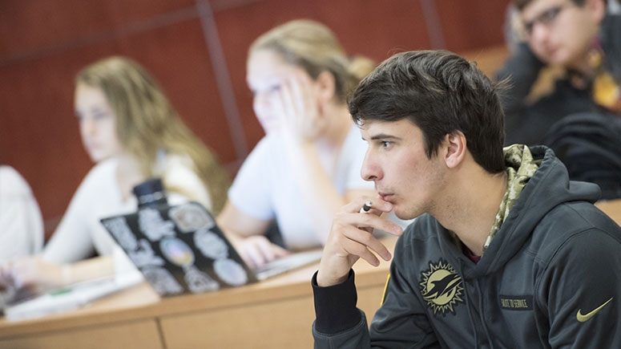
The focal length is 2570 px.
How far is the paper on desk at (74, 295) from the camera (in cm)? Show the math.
Endpoints: (6, 318), (141, 276)
Actual size: about 24.5 cm
Size in the image = sqrt((141 - 6)^2 + (318 - 276)^2) = 141 px
Depth = focal length * actual size / size in the image = 2570 * 24.5 / 141 = 446.6 cm
